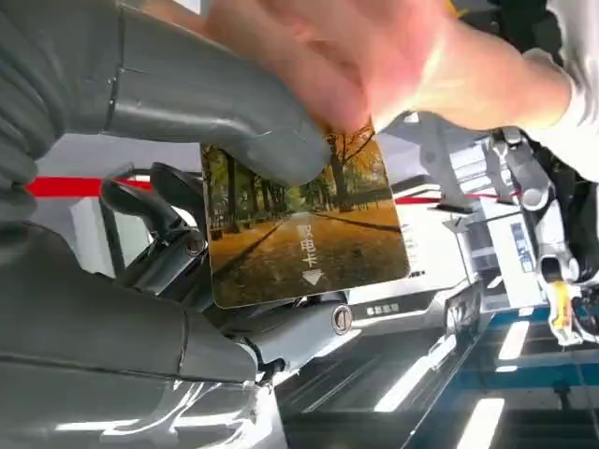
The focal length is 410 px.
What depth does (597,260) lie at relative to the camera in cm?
140.1

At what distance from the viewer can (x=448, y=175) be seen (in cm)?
302.5

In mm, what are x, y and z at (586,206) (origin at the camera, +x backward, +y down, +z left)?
(-1432, -67, -1049)

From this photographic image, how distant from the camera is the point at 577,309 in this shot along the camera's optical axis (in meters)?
1.532

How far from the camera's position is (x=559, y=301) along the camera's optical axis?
150.7 cm

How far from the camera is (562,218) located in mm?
1408

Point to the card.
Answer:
(301, 225)

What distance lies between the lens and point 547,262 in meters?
1.401

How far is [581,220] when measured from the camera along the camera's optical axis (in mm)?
1439

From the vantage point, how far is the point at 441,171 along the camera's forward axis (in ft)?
9.968
